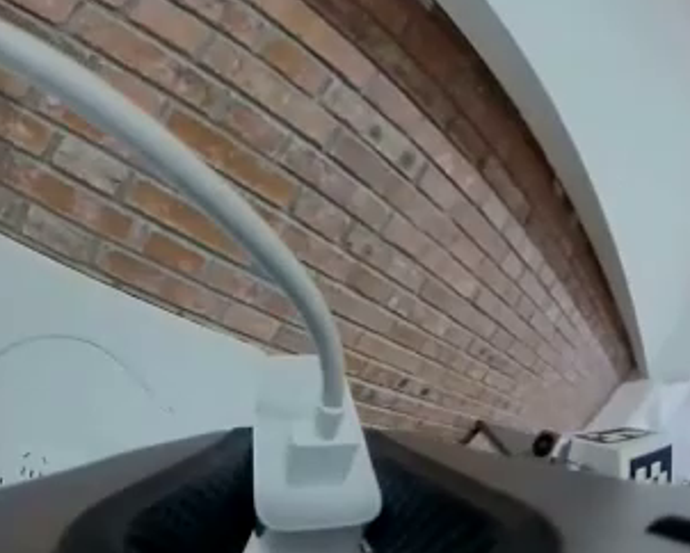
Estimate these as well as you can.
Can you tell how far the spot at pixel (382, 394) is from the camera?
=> about 89.1 cm
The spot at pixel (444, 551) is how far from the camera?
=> about 6.6 cm
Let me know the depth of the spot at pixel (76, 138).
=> about 38.2 cm
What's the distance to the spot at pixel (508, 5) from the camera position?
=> about 42.1 cm
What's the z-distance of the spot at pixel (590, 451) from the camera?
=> about 20.3 cm
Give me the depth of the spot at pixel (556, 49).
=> about 49.1 cm
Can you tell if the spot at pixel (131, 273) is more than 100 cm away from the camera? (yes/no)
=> no
